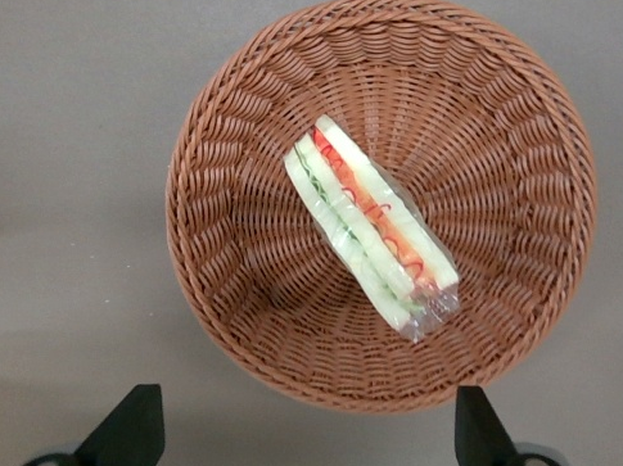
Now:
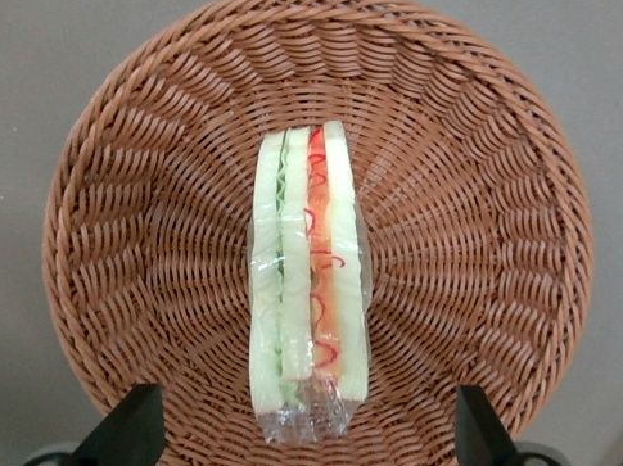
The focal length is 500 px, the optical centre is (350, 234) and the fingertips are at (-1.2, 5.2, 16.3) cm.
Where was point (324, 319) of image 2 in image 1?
[400, 248]
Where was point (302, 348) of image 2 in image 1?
[398, 274]
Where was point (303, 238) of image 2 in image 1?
[354, 207]
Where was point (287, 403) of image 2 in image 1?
[412, 313]
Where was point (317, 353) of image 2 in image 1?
[410, 271]
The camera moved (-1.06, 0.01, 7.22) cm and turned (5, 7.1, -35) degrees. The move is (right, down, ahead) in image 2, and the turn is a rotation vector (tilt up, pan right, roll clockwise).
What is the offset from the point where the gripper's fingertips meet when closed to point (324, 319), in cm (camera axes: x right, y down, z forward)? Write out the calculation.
In image 1: (400, 248)
Lens distortion: small
Corrected for the turn = (400, 248) rotated by (-5, -7.1, 35) degrees = (312, 297)
Shift in y = 297 - 319 = -22 px
Pixels from centre = 297 - 234 = 63 px
Depth = (focal length * move down - pixels from centre * move ahead) / shift = (500 * 0.01 - 63 * 7.22) / (-22) = (5 - 454.86) / (-22) = -449.86 / (-22) = 20.4 cm
Right of the camera = (x - centre x) * depth / focal length = (324 - 350) * 20.4 / 500 = -1.1 cm
Down from the camera = (y - centre y) * depth / focal length = (319 - 234) * 20.4 / 500 = 3.5 cm
From the fingertips = (right, down, depth) - fingertips = (-1.1, 3.5, 20.4) - (-1.2, 5.2, 16.3) = (0.1, -1.7, 4.1) cm
Between the fingers? no
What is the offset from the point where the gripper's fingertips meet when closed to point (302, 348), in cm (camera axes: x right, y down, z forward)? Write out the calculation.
In image 1: (398, 274)
Lens distortion: small
Corrected for the turn = (398, 274) rotated by (-5, -7.1, 35) degrees = (295, 318)
Shift in y = 318 - 348 = -30 px
Pixels from centre = 318 - 234 = 84 px
Depth = (focal length * move down - pixels from centre * move ahead) / shift = (500 * 0.01 - 84 * 7.22) / (-30) = (5 - 606.48) / (-30) = -601.48 / (-30) = 20.0 cm
Right of the camera = (x - centre x) * depth / focal length = (302 - 350) * 20.0 / 500 = -1.9 cm
Down from the camera = (y - centre y) * depth / focal length = (348 - 234) * 20.0 / 500 = 4.6 cm
From the fingertips = (right, down, depth) - fingertips = (-1.9, 4.6, 20.0) - (-1.2, 5.2, 16.3) = (-0.7, -0.6, 3.7) cm
Between the fingers? no
